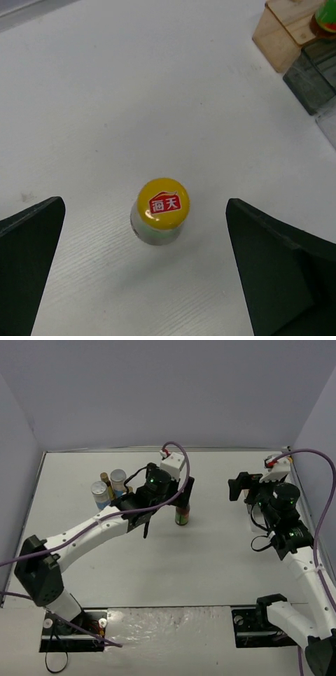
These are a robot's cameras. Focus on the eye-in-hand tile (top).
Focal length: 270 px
From the viewpoint of this photo, the small bottle seen at (163,203) is 16.4 centimetres away.
When pixel (276,44) and pixel (157,184) are compared by distance to the camera, the closer is pixel (157,184).
The camera's distance to pixel (335,217) comes out to 36.3 centimetres.
From the small bottle seen at (163,203) to pixel (299,64) it is 31.6 centimetres.
The camera's distance to pixel (64,267) comes out to 32.2 centimetres.
